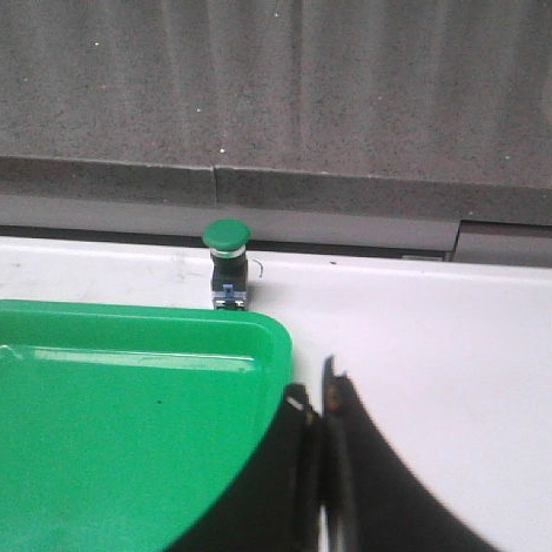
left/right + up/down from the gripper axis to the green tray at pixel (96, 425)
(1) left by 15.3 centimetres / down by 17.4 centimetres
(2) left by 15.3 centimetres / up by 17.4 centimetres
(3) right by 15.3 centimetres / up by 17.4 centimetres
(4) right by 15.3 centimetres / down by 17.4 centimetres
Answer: 1
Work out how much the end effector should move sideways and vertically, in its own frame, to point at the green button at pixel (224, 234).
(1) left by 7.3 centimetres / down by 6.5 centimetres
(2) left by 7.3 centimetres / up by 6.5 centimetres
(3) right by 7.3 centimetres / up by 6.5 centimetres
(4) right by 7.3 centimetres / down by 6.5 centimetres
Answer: 1
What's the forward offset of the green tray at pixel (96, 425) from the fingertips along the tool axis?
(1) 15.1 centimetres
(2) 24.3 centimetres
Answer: 2
